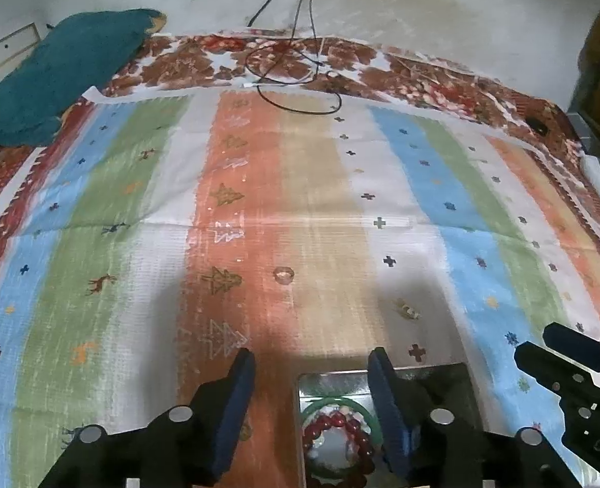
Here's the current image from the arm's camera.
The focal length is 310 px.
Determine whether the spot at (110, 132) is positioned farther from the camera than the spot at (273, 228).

Yes

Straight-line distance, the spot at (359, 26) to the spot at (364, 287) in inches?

It's about 35.4 in.

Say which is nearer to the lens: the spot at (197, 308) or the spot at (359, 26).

The spot at (197, 308) is in front.

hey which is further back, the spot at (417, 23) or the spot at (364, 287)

That would be the spot at (417, 23).

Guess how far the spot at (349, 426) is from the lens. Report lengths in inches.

8.9 in.

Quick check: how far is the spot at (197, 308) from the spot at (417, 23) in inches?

My estimate is 41.6 in.

